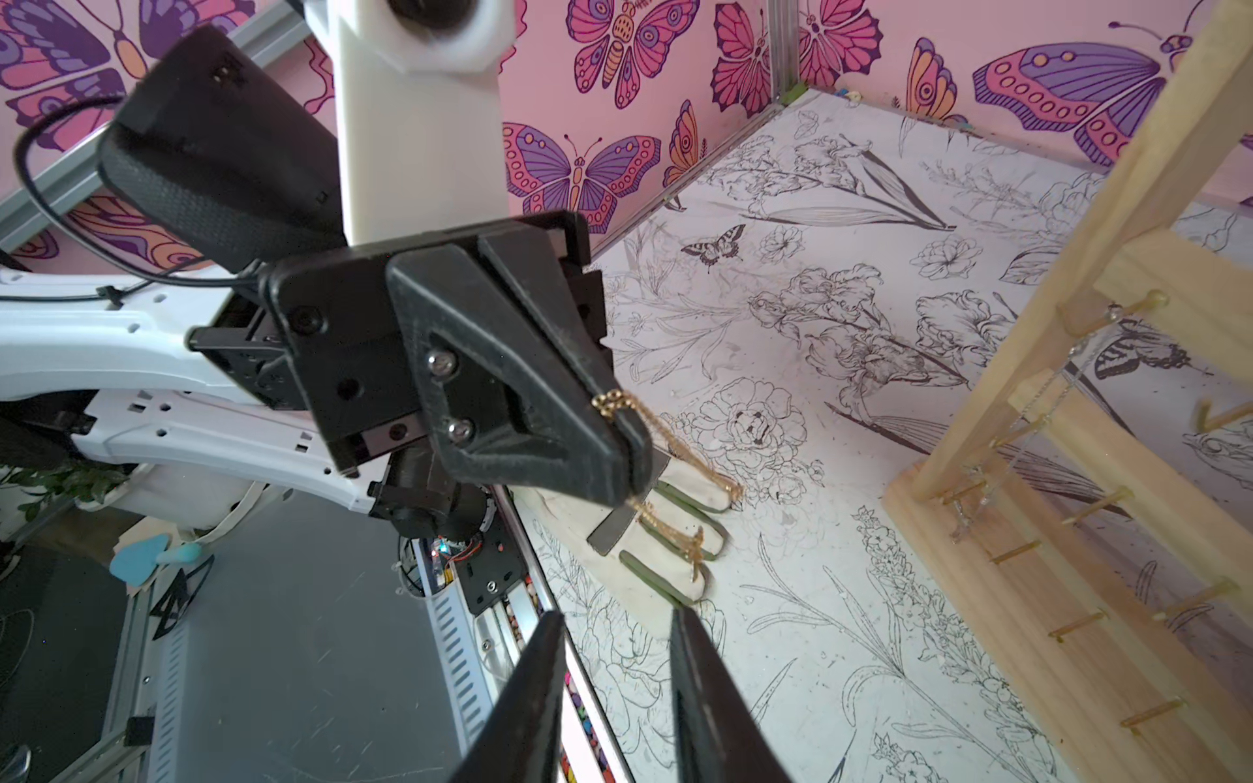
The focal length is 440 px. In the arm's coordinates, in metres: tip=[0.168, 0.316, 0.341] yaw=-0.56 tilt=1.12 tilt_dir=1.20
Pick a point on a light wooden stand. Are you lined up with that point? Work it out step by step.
Light wooden stand: pixel (1129, 705)
Spot straight below the gripper: (769, 702)
Offset right in the image ≈ 0.215 m
Offset up in the image ≈ -0.002 m
Image right, in the arm's axes = (cos(yaw), sin(yaw)) = (cos(-0.56), sin(-0.56)) = (0.847, -0.531)
Image up, in the arm's axes = (-sin(yaw), cos(yaw)) = (0.531, 0.847)
Move = offset right * image right + offset up * image up = 0.215 * (0.847, -0.531) + (-0.002) * (0.531, 0.847) = (0.181, -0.116) m
New position = tip + move = (0.168, 0.316) + (0.181, -0.116) = (0.349, 0.200) m
Length of the move = sqrt(0.181^2 + (-0.116)^2) = 0.215 m
Lined up (within 0.02 m)? 0.215 >= 0.02, so no
